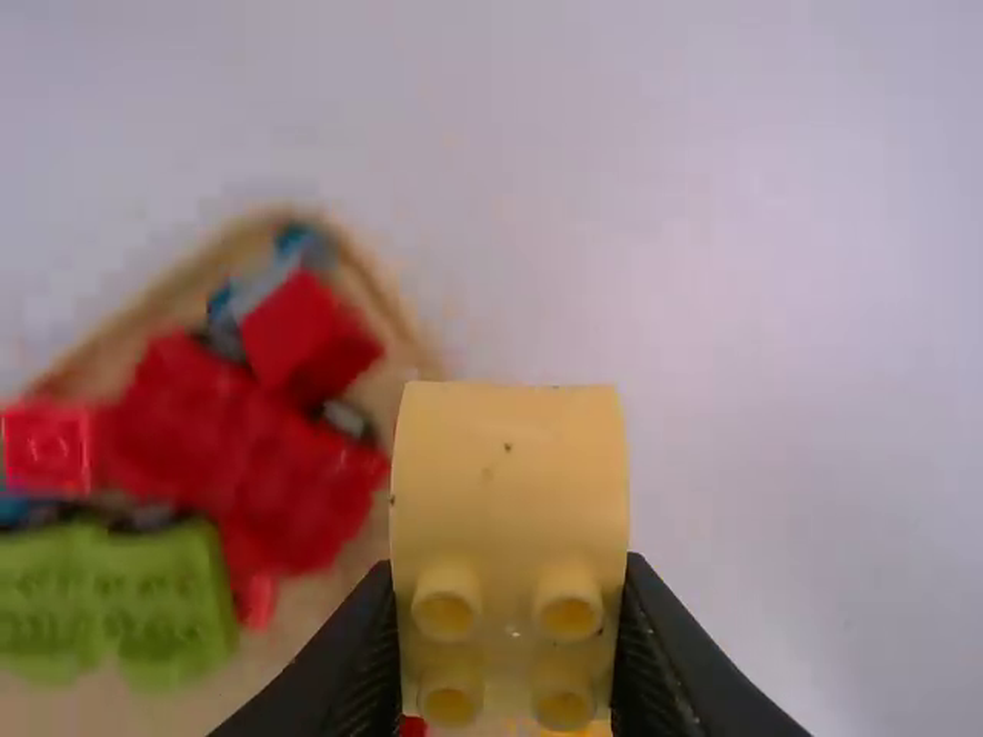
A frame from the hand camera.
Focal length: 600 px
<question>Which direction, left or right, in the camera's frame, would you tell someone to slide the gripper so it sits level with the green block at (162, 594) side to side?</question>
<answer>Left</answer>
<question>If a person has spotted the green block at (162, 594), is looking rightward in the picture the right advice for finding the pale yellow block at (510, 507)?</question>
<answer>Yes</answer>
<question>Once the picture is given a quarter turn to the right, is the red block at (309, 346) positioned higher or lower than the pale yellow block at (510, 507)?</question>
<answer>Higher</answer>
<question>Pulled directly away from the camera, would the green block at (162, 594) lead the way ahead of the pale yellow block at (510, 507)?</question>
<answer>Yes</answer>
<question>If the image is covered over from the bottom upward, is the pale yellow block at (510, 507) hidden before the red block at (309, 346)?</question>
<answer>Yes</answer>
